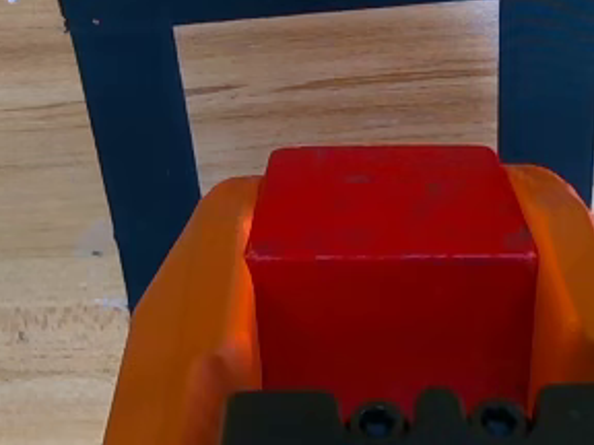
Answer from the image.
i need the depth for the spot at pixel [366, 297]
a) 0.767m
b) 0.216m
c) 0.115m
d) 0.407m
c

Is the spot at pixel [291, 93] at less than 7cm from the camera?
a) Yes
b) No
b

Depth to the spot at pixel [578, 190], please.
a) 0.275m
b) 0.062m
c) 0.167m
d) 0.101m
c

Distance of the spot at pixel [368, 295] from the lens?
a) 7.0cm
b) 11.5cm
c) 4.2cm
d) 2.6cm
b

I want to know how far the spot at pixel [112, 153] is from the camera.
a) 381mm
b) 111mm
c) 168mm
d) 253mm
c

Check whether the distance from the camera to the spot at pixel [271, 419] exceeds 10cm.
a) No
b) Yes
a

